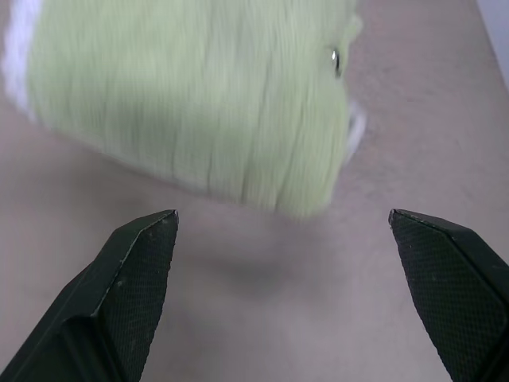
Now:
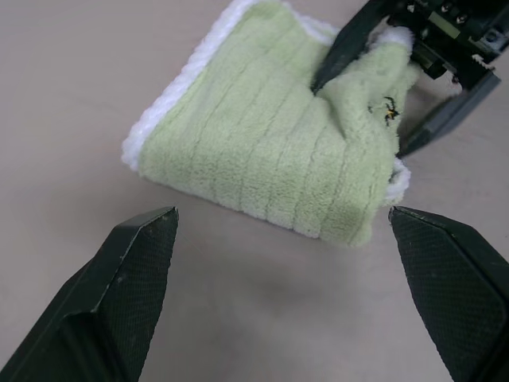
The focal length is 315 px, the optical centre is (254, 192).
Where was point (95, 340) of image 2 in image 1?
on the gripper
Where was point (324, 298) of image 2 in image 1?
[258, 272]
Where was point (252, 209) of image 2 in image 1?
moved
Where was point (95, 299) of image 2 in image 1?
on the gripper
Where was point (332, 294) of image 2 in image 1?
[266, 266]
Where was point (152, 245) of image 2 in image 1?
on the gripper
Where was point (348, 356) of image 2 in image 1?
[287, 327]
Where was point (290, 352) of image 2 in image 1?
[227, 334]
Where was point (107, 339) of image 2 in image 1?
on the gripper
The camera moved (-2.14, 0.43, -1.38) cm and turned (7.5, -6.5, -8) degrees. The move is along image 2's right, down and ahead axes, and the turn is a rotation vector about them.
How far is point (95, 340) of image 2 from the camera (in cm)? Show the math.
Match in image 1: it moves with the camera, so can't triangulate
Depth ≈ 5.8 cm
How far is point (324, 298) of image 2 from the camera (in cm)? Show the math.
Match in image 1: (258, 272)
Lens distortion: small
Corrected for the turn = (258, 272) rotated by (-7.5, 6.5, 8) degrees = (280, 321)
Disparity in x = 280 - 324 = -44 px
Pixels from centre = 280 - 254 = 26 px
Depth = (focal length · move right - pixels from centre · move ahead) / disparity = (315 · (-2.14) - 26 · (-1.38)) / (-44) = (-674.1 - (-35.88)) / (-44) = -638.22 / (-44) = 14.5 cm
